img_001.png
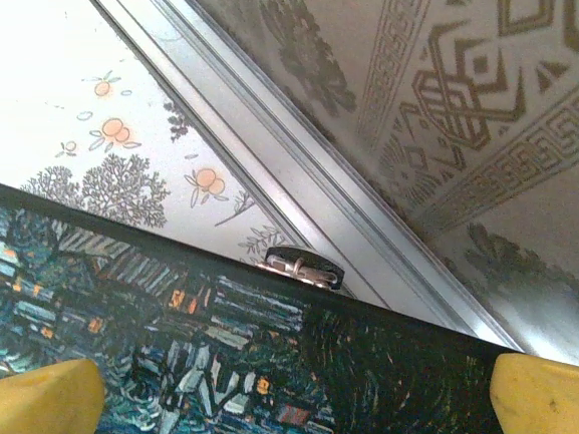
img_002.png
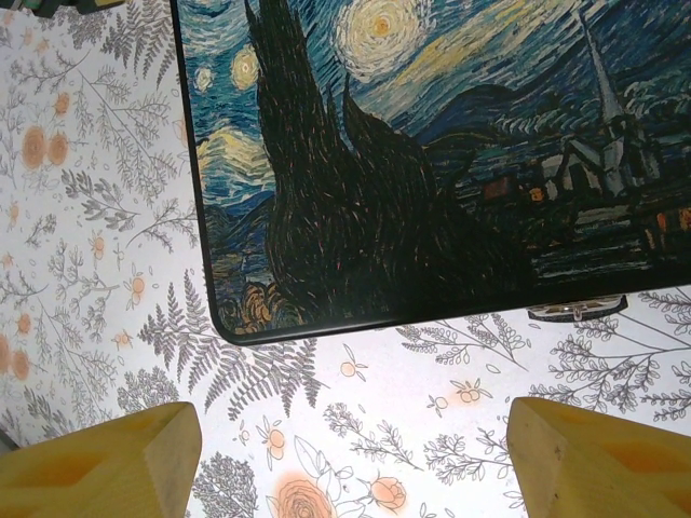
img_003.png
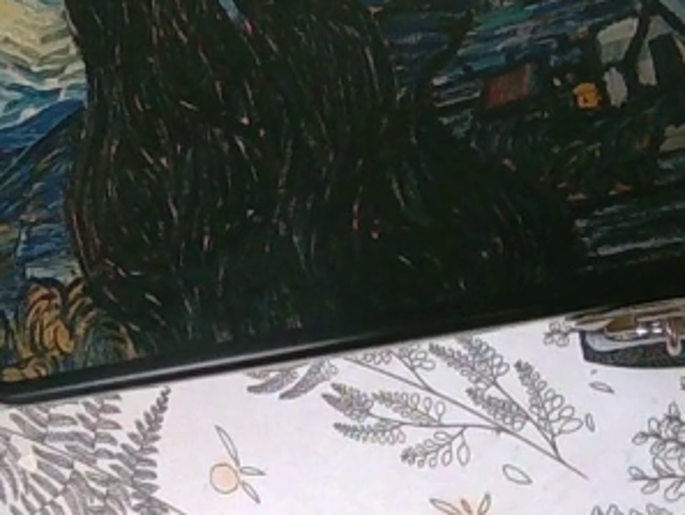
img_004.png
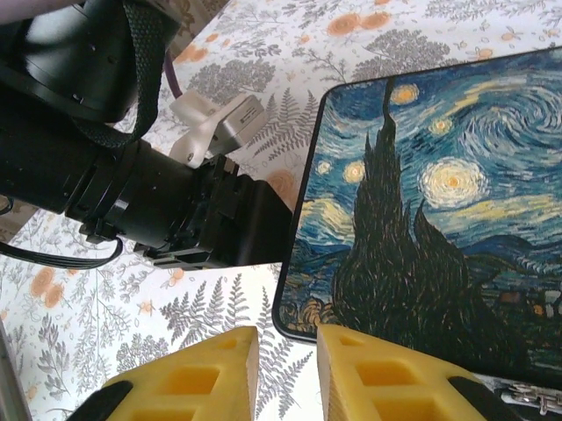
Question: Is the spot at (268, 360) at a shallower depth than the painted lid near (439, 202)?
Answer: No

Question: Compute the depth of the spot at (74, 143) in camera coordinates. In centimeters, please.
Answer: Roughly 16.4 cm

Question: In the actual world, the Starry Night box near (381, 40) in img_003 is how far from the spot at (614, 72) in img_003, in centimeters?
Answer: Roughly 3.3 cm

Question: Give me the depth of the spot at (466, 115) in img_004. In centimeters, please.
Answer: Roughly 19.1 cm

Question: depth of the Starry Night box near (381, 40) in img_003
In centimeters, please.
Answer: Roughly 13.6 cm

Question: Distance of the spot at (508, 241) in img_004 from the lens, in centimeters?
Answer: Roughly 15.2 cm

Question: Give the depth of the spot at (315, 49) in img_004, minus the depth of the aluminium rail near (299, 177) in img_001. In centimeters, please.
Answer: 22.6 cm

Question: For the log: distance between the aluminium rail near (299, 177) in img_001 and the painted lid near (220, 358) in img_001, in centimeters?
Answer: Roughly 11.6 cm

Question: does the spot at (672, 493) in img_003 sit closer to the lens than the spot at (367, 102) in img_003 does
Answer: No

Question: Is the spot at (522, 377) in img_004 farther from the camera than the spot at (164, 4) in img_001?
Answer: No

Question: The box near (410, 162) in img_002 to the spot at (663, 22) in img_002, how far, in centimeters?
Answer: Roughly 6.5 cm

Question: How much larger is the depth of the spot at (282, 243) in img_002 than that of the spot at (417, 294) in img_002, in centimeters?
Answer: Roughly 2.2 cm

